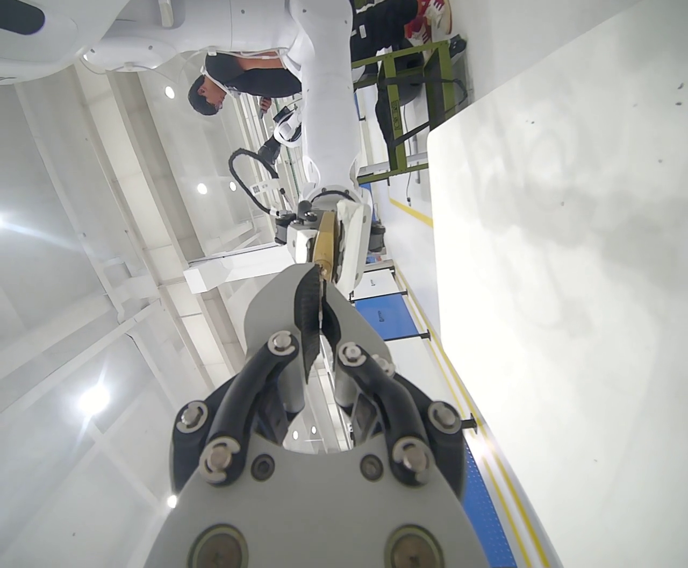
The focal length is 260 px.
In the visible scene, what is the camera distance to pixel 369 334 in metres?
0.10

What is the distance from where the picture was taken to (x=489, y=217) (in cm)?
39.0

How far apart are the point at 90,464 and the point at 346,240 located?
343.7 cm

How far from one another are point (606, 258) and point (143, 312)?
3.73 meters

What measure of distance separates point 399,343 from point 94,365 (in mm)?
3461

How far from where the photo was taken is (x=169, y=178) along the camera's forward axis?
3836mm

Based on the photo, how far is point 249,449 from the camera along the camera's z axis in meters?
0.06

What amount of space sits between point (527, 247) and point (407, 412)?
1.125 ft

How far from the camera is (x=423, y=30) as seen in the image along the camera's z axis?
168.8 cm

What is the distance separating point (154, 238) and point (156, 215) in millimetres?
302

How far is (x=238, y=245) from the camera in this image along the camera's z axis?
16.717 feet

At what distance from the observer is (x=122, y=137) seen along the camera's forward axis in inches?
115.77

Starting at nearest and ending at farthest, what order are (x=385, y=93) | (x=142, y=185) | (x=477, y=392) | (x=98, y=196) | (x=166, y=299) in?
(x=477, y=392) → (x=385, y=93) → (x=98, y=196) → (x=142, y=185) → (x=166, y=299)

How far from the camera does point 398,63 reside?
155.7cm

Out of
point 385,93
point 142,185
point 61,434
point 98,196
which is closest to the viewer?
point 385,93

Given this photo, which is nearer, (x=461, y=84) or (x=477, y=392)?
(x=477, y=392)

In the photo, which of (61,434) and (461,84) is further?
(61,434)

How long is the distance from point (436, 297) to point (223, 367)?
3.23 metres

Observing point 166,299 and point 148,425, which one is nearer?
point 148,425

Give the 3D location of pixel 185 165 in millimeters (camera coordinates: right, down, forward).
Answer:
(-2288, -1989, 4112)

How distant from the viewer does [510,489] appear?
1.69 m

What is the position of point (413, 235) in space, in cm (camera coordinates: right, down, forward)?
(123.2, -71.7, 359.6)

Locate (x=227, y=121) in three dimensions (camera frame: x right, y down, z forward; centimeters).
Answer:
(-189.9, -318.7, 483.7)
